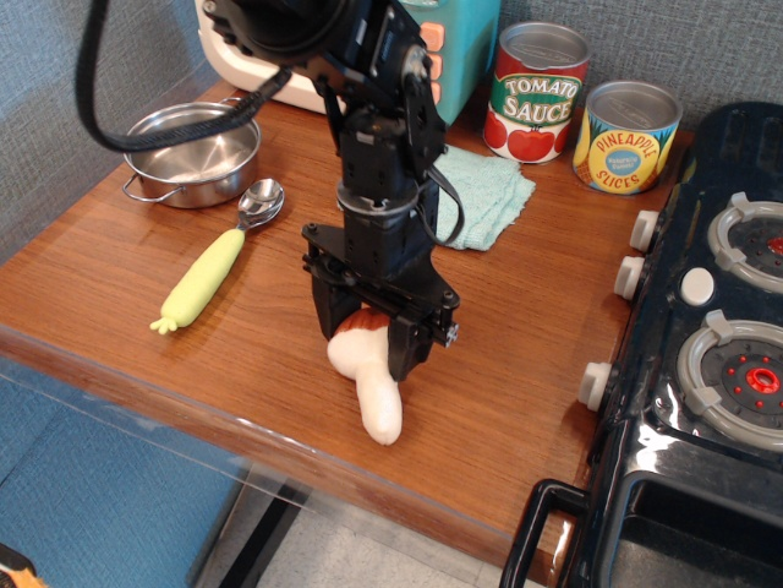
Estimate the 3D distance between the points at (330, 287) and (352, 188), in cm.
7.4
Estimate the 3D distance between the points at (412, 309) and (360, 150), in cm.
8.9
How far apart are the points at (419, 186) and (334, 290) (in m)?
0.083
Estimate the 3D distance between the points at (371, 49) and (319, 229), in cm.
14.2
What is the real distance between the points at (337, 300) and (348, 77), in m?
0.164
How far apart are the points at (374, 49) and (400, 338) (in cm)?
15.5
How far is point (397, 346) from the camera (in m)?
0.391
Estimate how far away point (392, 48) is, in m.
0.292
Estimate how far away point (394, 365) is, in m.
0.404
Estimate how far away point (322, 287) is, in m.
0.409
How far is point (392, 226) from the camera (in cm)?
36.1
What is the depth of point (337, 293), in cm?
41.7
